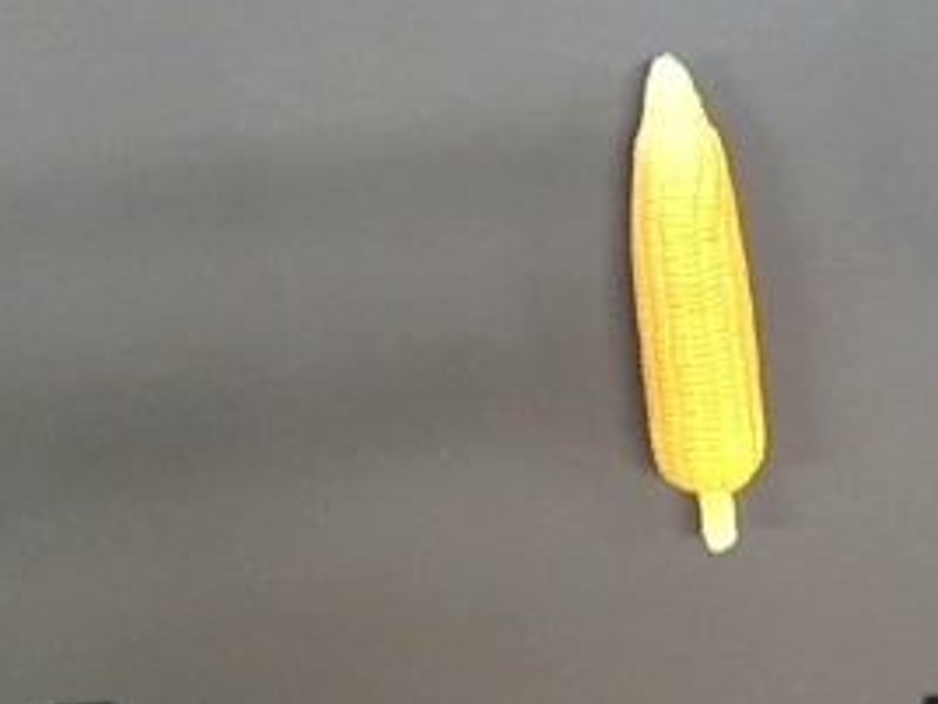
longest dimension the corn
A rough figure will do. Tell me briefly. Probably 217 millimetres.
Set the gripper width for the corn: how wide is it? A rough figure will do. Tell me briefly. roughly 46 millimetres
